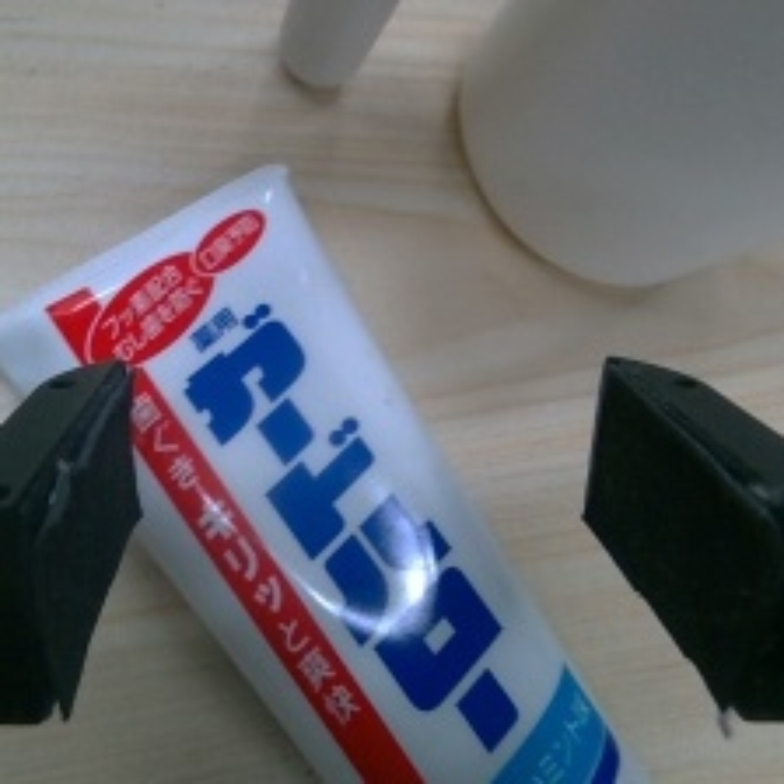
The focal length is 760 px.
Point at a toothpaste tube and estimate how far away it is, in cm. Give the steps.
Location: (320, 523)
Edges: (205, 614), (445, 471)
Size in the image = sqrt((445 - 205)^2 + (614 - 471)^2) = 279 px
Actual size: about 4.3 cm
Distance from the camera = focal length * actual size / size in the image = 760 * 4.3 / 279 = 11.7 cm
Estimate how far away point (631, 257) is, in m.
0.146
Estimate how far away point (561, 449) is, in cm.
15.5
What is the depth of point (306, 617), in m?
0.108
